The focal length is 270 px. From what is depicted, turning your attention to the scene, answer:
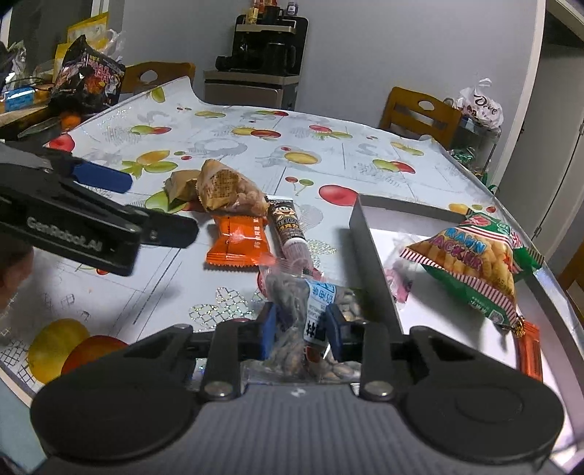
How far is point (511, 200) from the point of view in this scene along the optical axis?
2091 millimetres

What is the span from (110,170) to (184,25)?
1756mm

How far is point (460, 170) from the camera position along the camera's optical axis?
0.499m

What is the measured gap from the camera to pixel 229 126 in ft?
1.770

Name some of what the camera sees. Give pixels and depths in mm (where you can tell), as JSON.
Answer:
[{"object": "orange pack", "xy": [531, 351]}, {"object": "grey box", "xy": [369, 252], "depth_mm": 211}, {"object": "black snack bag", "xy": [89, 79]}, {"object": "pink wrapped sweet", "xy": [400, 281], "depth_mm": 224}, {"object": "green prawn cracker bag", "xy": [471, 263], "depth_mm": 185}]

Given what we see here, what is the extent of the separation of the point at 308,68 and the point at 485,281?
1499 mm

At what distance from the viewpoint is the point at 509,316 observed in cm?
15.4

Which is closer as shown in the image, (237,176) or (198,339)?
(198,339)

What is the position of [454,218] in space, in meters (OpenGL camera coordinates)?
(0.183, 0.030, -0.280)

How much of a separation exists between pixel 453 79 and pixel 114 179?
1624mm

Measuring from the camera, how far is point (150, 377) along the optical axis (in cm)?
5.3

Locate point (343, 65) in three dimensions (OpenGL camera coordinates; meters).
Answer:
(0.247, 0.975, -1.239)

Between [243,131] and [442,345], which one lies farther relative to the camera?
[243,131]

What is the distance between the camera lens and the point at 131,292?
18.0cm

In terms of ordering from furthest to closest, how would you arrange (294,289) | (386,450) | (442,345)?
(294,289) → (442,345) → (386,450)

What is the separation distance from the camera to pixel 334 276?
228mm

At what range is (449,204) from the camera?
39.3 centimetres

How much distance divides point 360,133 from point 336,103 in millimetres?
898
